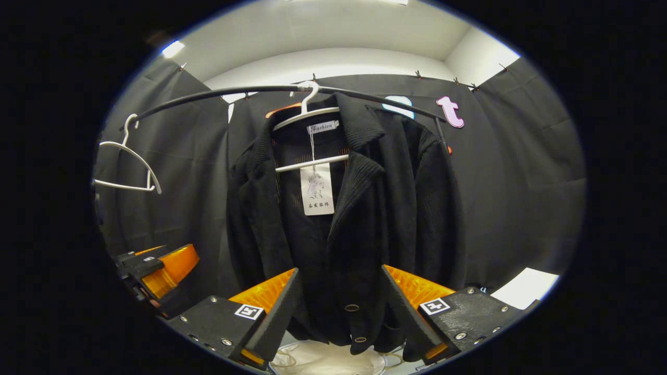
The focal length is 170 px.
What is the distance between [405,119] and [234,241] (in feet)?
1.205

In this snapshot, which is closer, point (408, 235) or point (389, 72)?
point (408, 235)

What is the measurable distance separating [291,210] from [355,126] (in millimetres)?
182

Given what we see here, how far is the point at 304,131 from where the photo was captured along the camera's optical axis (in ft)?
0.901

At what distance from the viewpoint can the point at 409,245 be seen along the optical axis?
0.595 feet

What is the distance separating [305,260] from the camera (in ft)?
0.855

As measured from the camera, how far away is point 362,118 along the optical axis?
0.185 meters

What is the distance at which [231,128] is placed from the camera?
102.5 cm

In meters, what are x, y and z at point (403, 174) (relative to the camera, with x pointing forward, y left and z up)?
(0.190, -0.083, 0.024)

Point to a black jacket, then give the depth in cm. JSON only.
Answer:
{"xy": [359, 209], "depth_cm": 19.6}

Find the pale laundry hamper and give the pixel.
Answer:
(323, 360)

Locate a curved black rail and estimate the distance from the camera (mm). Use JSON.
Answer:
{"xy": [234, 89], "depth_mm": 222}

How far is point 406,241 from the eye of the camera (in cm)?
18.2

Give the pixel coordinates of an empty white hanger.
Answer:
[127, 166]

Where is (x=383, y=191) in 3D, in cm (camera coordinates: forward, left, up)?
(19.8, -6.0, 0.0)

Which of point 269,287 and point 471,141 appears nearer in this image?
point 269,287

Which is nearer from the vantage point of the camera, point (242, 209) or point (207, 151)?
point (242, 209)

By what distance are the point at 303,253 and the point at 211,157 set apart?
1.042m

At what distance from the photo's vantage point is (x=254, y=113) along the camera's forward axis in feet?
3.334

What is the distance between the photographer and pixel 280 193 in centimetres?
27.3

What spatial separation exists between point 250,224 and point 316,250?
0.400ft
